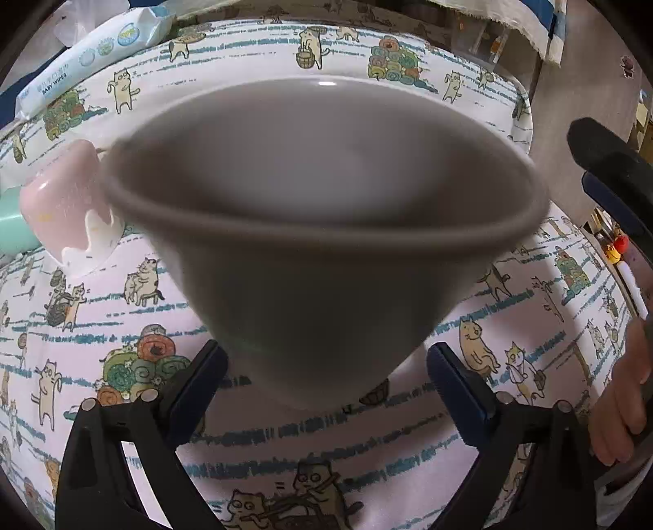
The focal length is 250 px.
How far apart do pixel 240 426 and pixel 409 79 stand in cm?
35.8

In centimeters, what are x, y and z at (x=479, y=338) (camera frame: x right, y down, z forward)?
(9.4, 4.0, 12.8)

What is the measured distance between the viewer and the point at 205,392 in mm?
84

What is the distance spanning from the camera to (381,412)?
103mm

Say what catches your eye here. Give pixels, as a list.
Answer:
- grey-beige cup [318, 228]

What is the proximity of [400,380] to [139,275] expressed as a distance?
0.581 feet

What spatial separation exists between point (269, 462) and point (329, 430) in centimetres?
3.1

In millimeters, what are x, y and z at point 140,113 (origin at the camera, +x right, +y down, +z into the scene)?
(-188, -162, 162)

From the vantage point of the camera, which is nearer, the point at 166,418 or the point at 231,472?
the point at 166,418

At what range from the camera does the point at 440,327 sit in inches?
5.22

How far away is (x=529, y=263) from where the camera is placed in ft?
0.58

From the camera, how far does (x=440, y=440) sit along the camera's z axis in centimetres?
9.3

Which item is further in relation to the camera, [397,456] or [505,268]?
[505,268]

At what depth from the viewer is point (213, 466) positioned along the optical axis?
7.9cm

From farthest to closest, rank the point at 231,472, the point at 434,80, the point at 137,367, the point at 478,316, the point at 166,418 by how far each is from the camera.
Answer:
the point at 434,80 > the point at 478,316 > the point at 137,367 > the point at 231,472 > the point at 166,418

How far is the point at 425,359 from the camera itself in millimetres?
120

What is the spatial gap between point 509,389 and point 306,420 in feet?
0.39

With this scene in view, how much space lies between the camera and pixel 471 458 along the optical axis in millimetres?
84
